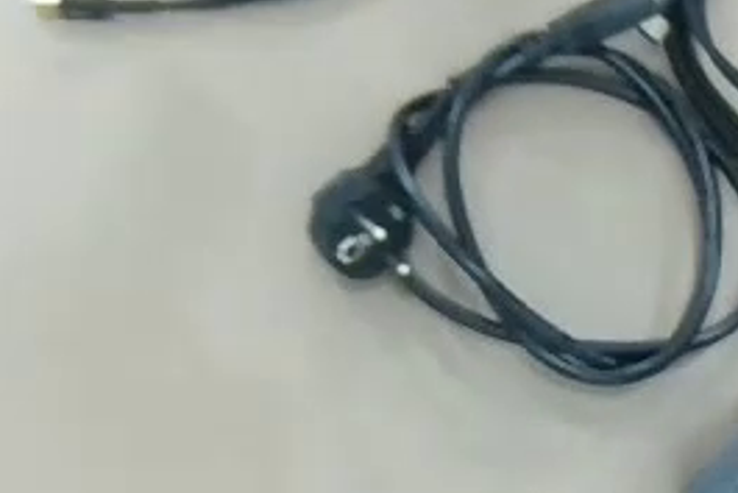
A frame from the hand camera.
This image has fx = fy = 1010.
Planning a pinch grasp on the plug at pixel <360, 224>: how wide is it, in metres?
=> 0.038 metres.
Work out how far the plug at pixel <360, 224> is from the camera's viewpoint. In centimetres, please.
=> 37.1 centimetres.
